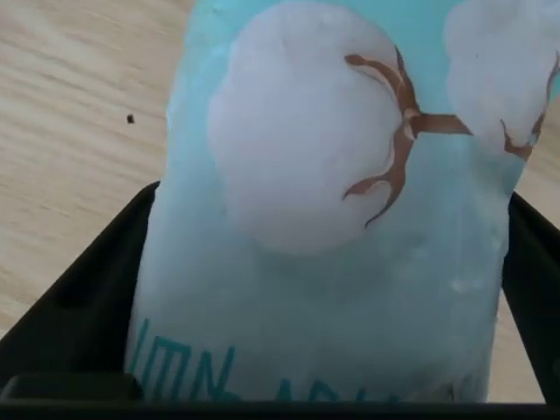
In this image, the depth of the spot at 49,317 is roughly seven centimetres.
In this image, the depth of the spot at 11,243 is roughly fourteen centimetres.
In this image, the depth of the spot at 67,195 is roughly fourteen centimetres.
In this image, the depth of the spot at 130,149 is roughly fourteen centimetres.
